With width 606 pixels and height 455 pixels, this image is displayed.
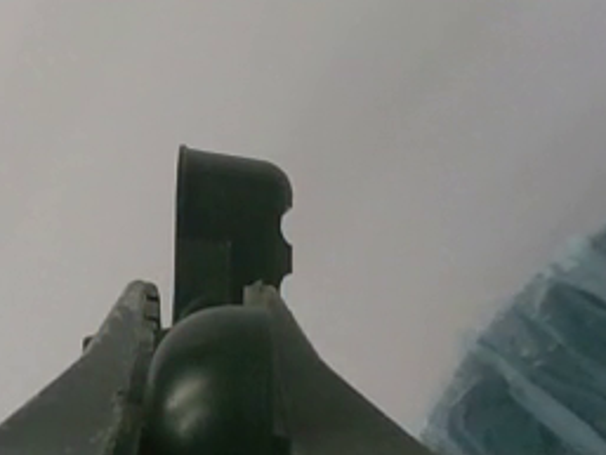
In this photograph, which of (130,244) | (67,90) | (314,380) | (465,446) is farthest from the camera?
(130,244)

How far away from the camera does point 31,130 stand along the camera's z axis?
1.771 feet

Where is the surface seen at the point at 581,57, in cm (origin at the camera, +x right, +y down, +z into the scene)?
(13.8, -8.5, 47.0)

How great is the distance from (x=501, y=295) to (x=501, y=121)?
0.377 feet

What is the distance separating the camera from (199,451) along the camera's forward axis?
0.099m

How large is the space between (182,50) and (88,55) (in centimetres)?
5.6

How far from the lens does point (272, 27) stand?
48.4cm

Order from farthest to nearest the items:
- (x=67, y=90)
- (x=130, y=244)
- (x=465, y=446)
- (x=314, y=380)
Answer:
1. (x=130, y=244)
2. (x=67, y=90)
3. (x=465, y=446)
4. (x=314, y=380)

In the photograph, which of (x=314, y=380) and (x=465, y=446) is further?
(x=465, y=446)

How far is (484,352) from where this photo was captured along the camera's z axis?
472 mm

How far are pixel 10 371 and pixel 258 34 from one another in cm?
32.6

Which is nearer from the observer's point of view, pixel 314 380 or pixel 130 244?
pixel 314 380

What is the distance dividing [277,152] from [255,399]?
43.0 cm

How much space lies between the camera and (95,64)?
510mm

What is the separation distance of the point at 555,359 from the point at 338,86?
178 mm

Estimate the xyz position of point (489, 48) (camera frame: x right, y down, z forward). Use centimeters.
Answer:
(9.3, -9.1, 47.3)

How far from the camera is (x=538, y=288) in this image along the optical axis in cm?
45.3

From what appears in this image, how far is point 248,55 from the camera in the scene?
1.625ft

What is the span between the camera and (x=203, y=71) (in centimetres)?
50.4

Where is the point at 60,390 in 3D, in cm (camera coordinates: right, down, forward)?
(-2.6, 1.8, 9.8)

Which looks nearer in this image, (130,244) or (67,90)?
(67,90)

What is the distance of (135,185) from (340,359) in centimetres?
17.5

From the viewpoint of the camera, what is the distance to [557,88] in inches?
18.93
